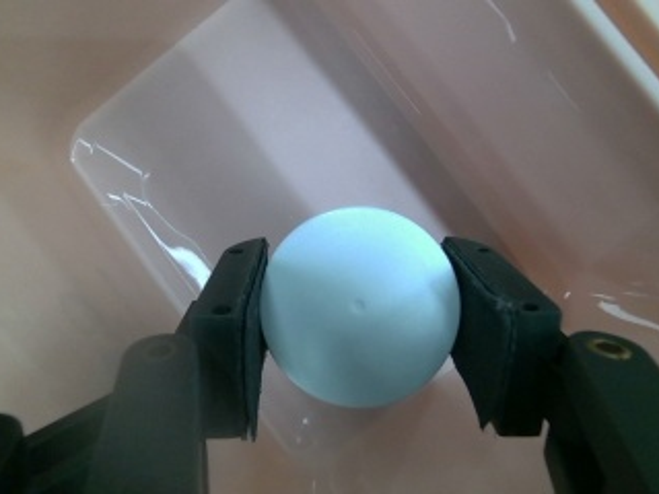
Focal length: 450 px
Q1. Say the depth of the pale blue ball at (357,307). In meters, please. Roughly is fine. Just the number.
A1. 0.09

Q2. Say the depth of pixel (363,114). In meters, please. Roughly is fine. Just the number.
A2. 0.21

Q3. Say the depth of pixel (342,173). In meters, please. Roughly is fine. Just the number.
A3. 0.21

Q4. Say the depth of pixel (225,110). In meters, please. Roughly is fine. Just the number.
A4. 0.21

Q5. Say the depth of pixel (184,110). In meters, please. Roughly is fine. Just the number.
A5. 0.21

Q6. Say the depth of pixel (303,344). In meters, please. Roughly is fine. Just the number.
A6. 0.09

